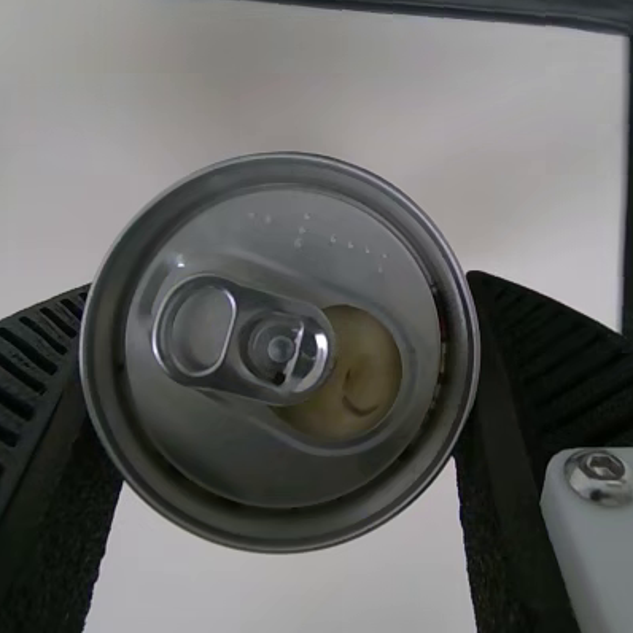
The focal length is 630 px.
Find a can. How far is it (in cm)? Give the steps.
Position in the image: (280, 337)
Opposite edges: (111, 458), (449, 247)
Size in pixels = √((449 - 111)² + (458 - 247)²) = 398 px
Actual size ≈ 5.6 cm
Depth = focal length · actual size / size in pixels = 630 · 5.6 / 398 = 8.9 cm
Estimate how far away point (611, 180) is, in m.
0.345
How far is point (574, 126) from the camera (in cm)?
35.0
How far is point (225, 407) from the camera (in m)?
0.088
